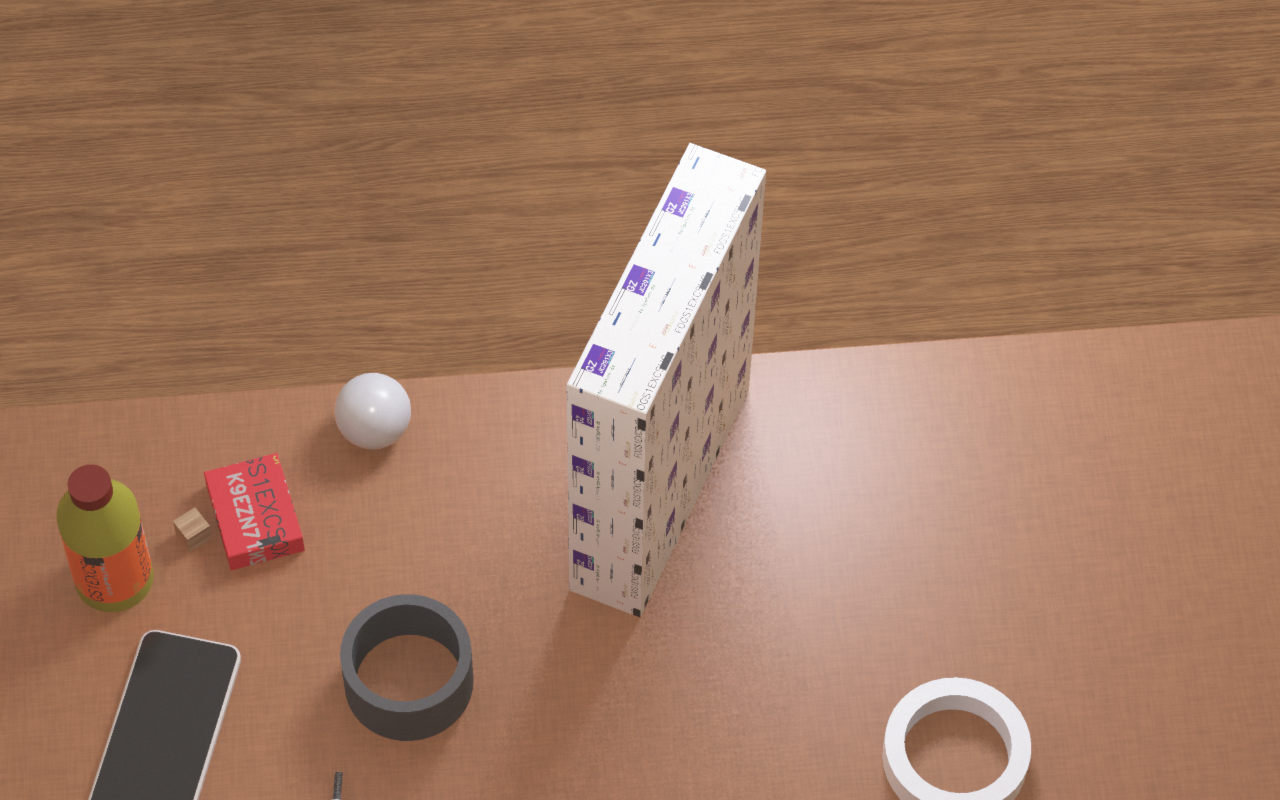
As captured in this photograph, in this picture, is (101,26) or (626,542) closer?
(626,542)

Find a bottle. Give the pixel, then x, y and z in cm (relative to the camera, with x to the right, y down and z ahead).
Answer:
(104,540), at (-37.5, 9.8, 234.8)

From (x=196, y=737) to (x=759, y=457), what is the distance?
0.467 meters

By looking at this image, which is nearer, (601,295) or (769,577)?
(769,577)

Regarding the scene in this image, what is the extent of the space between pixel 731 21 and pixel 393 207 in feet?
1.487

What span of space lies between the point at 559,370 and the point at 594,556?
8.23 inches

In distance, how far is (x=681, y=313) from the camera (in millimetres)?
2223

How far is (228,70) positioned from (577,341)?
0.530 metres

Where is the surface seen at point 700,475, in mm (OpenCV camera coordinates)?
(44, 55, 2465)

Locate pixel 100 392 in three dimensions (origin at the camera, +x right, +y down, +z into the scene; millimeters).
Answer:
(-570, -8, 3547)

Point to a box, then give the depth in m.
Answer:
(254, 511), 2.453 m

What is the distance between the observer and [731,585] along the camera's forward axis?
2452 millimetres

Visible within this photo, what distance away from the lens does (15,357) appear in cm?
356.8

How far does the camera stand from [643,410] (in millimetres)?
2185

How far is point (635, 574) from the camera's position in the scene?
7.815 ft

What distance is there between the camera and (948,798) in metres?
2.342

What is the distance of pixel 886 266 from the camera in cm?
364.0

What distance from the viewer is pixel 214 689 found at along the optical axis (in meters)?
2.395
